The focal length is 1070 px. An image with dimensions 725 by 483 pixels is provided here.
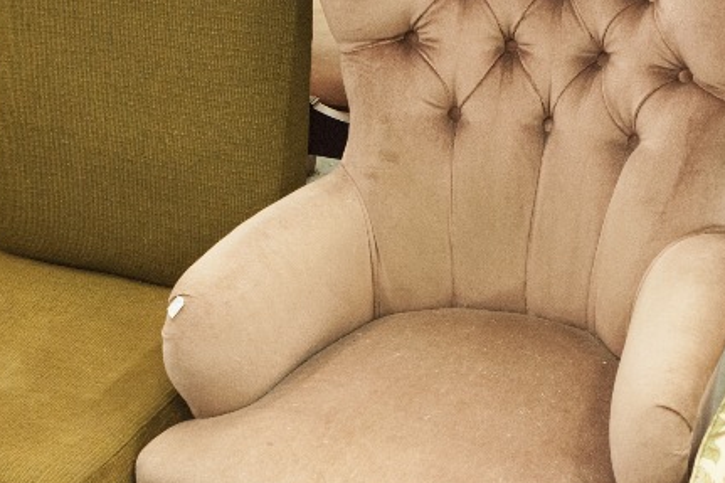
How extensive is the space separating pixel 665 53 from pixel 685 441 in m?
0.52

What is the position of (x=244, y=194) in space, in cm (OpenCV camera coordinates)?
(-17, -7, 163)

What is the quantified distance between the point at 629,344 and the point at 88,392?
72cm

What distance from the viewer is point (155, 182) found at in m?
1.68

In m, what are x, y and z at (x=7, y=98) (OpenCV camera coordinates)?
(-0.53, -0.21, 1.77)

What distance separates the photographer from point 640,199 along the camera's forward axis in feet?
4.48

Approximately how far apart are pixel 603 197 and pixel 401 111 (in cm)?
32

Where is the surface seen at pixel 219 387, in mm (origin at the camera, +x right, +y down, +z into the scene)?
(-174, 184, 1373)

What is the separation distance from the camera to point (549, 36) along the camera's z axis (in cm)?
145

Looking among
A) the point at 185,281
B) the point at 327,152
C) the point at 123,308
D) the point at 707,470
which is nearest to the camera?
the point at 707,470

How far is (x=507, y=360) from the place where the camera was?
1.45 m

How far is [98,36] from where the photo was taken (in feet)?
5.52

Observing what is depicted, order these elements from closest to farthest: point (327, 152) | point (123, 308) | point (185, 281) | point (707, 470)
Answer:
point (707, 470)
point (185, 281)
point (123, 308)
point (327, 152)

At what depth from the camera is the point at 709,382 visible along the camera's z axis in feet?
3.79

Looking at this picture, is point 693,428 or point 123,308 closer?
point 693,428

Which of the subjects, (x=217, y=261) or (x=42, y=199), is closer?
(x=217, y=261)

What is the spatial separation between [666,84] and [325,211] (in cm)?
50

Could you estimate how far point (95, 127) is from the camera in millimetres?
1704

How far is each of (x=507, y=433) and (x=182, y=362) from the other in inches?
16.0

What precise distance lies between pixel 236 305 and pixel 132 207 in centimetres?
40

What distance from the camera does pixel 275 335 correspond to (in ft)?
4.67

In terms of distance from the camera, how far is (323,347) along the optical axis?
153 cm

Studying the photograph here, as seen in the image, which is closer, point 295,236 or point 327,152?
point 295,236
